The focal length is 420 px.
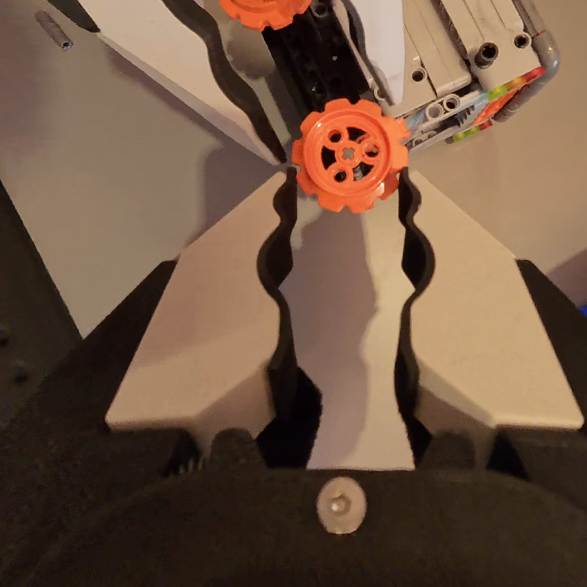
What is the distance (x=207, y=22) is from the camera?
0.108 meters

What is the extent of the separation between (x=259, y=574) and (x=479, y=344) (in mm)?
46

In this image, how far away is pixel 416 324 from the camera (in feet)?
0.256

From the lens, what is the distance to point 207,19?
0.358 ft

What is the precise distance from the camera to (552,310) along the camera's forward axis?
0.253 ft

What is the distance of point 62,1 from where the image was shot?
0.316ft

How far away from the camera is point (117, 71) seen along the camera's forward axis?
248mm

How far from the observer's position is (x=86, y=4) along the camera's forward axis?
9.7cm

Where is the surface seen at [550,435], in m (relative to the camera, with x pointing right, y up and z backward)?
(0.038, -0.020, -0.062)

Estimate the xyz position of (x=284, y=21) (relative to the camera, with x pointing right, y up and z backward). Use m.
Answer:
(-0.003, 0.104, -0.145)

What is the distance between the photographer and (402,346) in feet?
0.255

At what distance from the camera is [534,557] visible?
49mm

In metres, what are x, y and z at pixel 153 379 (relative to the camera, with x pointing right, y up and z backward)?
(-0.021, -0.012, -0.075)
